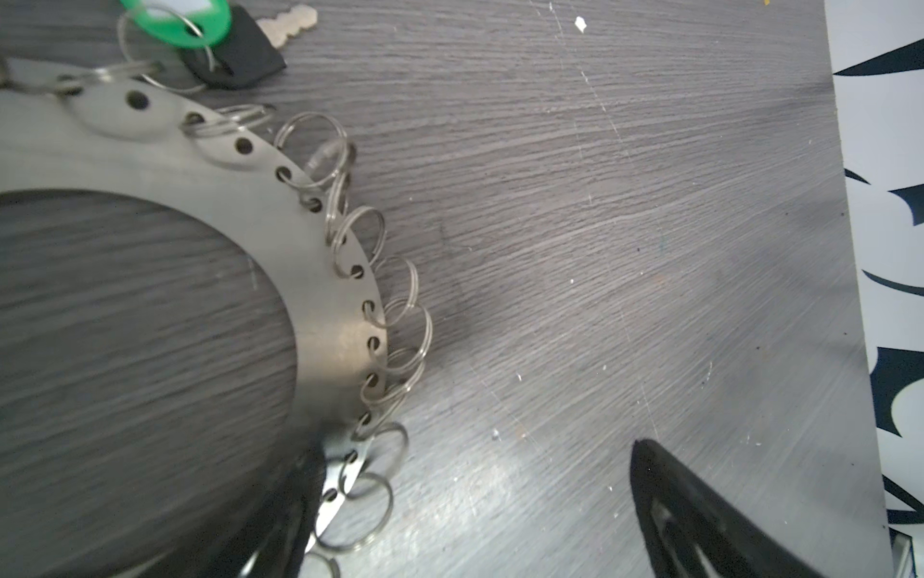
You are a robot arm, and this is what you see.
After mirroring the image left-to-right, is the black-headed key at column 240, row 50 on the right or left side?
right

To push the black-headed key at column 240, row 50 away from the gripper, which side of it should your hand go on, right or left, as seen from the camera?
right

